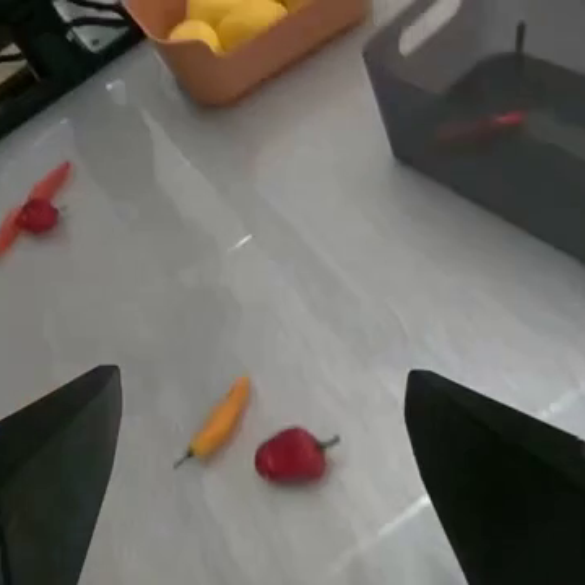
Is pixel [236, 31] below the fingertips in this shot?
No.
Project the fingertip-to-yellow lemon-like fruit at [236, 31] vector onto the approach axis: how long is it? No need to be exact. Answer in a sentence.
In the pointing direction, the distance still to close between the jaws and the yellow lemon-like fruit at [236, 31] is 41 centimetres.
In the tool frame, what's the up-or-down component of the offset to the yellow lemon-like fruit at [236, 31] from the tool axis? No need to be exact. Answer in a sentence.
For the arm to point straight at the yellow lemon-like fruit at [236, 31], its up/down shift in the gripper's own frame is 11 centimetres up.
